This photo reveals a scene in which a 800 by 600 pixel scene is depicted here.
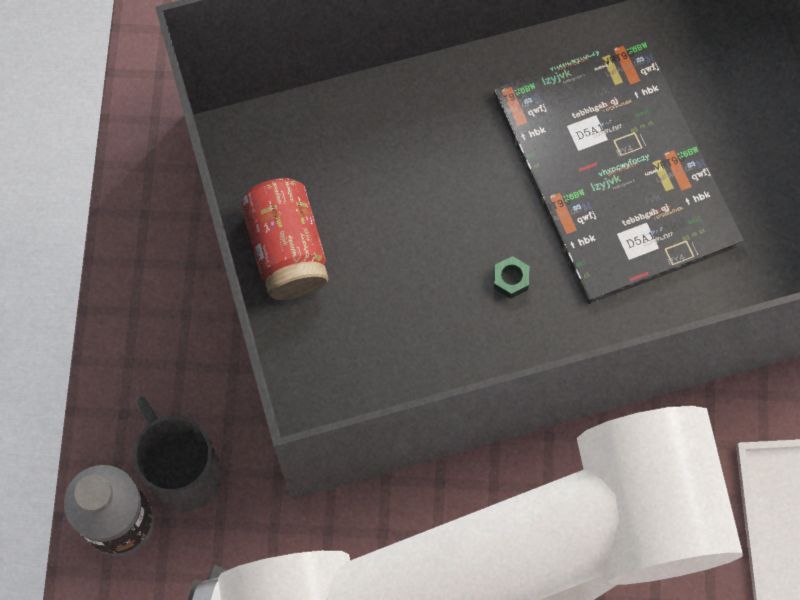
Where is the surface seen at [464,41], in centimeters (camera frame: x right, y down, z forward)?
(6.4, -25.6, 165.1)

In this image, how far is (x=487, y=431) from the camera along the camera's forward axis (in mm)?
1482

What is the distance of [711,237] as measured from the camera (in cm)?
157.7

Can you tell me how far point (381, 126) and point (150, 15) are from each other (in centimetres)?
26.2

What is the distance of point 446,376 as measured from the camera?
1551 mm

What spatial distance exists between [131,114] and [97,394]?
28.4cm

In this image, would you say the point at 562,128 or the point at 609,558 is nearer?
the point at 609,558

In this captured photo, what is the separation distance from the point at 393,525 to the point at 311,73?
446 millimetres

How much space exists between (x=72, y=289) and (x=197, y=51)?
3.057 ft

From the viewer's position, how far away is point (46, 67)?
248.1cm

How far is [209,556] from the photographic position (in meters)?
1.504

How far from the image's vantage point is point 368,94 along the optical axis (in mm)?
1639

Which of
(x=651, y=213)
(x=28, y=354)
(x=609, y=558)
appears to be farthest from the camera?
(x=28, y=354)

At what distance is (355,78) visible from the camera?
1644 millimetres

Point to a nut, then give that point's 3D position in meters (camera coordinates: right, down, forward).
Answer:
(516, 267), at (0.110, -0.031, 1.571)

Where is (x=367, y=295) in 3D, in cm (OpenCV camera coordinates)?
(-3.1, -0.4, 157.5)

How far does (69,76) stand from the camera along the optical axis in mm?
2477

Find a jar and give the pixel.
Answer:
(284,238)
